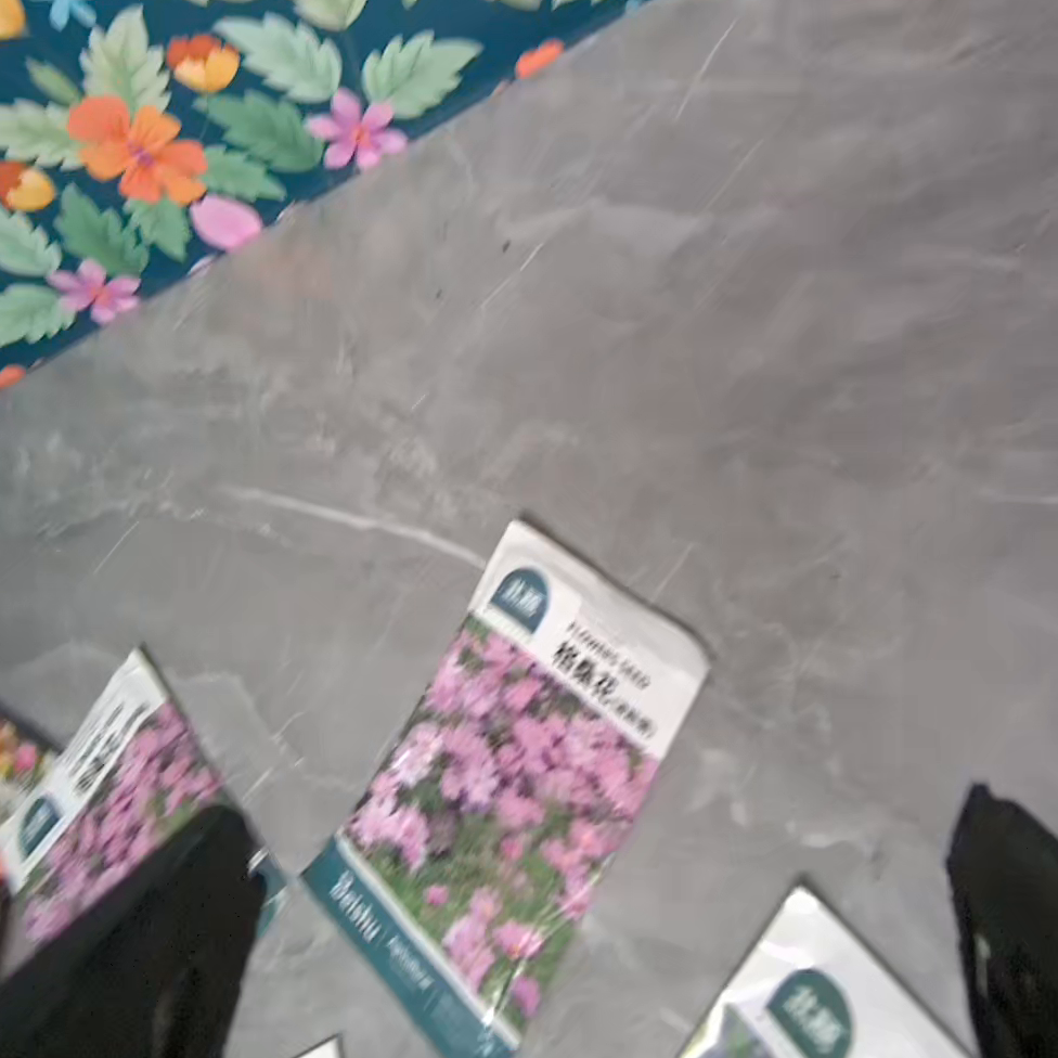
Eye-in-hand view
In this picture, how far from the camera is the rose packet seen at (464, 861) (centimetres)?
29.9 cm.
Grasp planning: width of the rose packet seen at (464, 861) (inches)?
4.3 in.
